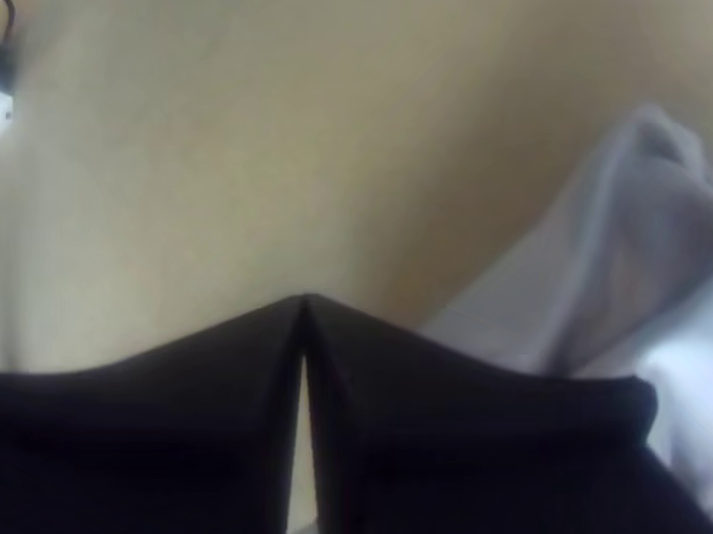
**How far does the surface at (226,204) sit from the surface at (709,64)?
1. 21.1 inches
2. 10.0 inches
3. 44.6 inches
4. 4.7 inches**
2

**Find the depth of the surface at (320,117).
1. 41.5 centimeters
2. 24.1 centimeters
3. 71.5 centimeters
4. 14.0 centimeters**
2

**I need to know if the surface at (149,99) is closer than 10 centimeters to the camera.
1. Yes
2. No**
2

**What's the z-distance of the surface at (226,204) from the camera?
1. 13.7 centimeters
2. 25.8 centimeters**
2

